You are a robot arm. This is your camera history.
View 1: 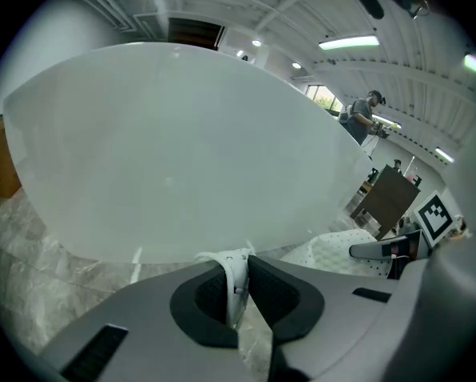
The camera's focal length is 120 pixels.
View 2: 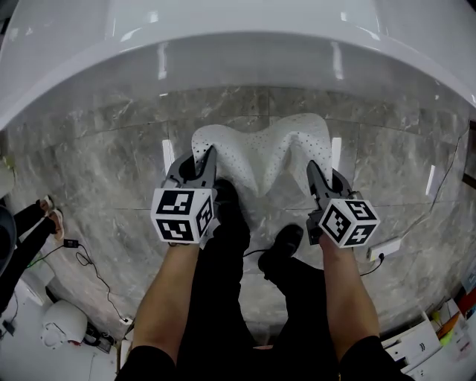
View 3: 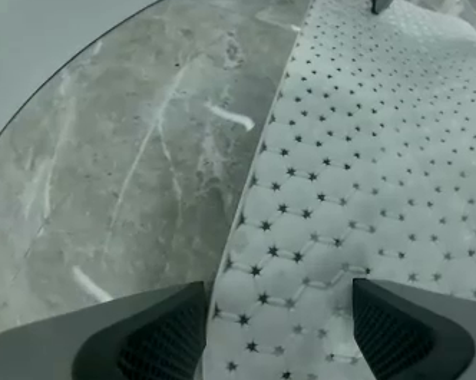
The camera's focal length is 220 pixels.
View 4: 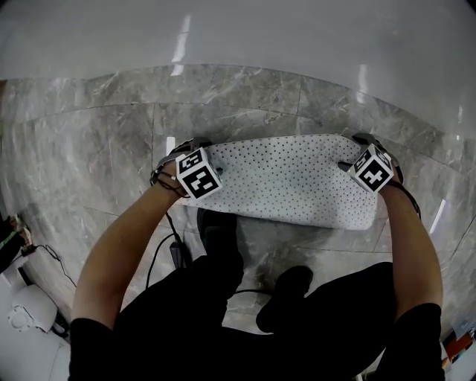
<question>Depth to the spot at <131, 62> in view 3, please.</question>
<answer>0.169 meters</answer>
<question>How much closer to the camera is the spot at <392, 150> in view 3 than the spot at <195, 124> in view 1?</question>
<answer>0.075 meters</answer>
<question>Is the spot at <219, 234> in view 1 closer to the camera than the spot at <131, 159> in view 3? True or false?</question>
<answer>False</answer>
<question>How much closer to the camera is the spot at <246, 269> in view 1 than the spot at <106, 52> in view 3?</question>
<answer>0.083 meters</answer>
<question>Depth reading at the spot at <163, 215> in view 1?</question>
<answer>0.273 meters</answer>
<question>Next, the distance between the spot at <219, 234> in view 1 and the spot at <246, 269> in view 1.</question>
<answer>0.287 meters</answer>
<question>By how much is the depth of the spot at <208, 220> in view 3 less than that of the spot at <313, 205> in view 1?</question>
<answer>0.335 meters</answer>
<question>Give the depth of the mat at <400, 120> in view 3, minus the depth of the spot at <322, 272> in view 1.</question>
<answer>0.079 meters</answer>
